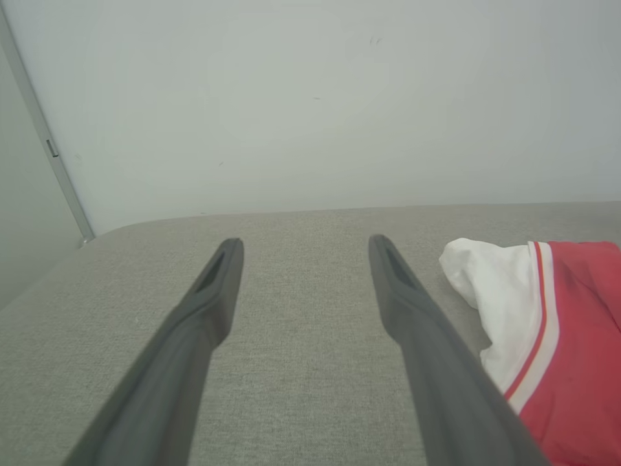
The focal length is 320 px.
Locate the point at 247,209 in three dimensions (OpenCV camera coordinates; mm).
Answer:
(-141, -53, 709)

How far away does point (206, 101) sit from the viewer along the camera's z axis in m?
0.607

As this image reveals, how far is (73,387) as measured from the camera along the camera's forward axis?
0.824ft

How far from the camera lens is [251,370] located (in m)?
0.249

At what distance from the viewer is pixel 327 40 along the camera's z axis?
1.800 ft

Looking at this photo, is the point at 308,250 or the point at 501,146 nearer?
the point at 308,250

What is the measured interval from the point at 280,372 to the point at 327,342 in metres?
0.045

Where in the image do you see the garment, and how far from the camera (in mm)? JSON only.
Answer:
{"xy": [607, 342], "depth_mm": 186}

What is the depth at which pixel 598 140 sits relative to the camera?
23.47 inches

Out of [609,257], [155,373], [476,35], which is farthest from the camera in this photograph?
[476,35]

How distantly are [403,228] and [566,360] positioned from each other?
253mm

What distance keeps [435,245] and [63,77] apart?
28.92 inches

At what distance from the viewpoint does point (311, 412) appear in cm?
21.8

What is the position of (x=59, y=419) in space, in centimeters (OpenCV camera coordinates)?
(-18.2, 13.6, 22.9)

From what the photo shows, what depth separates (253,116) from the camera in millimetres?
617

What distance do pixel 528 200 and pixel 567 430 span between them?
0.624m

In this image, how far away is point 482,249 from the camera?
27.4 centimetres

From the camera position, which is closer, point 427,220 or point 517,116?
point 427,220
